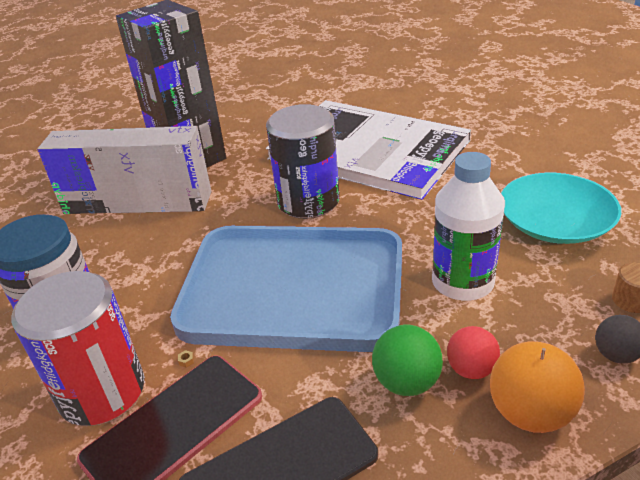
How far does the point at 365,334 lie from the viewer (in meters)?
0.570

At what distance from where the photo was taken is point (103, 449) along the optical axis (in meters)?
0.489

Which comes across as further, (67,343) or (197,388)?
(197,388)

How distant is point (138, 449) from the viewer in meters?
0.487

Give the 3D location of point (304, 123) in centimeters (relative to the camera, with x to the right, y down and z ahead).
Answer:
(-1.6, -12.3, 66.9)

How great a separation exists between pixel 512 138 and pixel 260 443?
0.539 metres

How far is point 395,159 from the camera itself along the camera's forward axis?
77.6 cm

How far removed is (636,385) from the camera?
508mm

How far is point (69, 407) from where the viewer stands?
19.65 inches

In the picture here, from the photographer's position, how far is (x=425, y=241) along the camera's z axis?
0.673 meters

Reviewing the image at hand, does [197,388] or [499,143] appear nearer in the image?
[197,388]

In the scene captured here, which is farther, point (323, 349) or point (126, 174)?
point (126, 174)

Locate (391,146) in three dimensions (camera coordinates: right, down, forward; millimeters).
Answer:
(91, -119, 802)

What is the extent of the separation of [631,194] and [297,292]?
397mm

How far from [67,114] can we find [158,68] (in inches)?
13.46

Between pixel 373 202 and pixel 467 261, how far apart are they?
0.193m

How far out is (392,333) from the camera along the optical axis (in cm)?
50.0
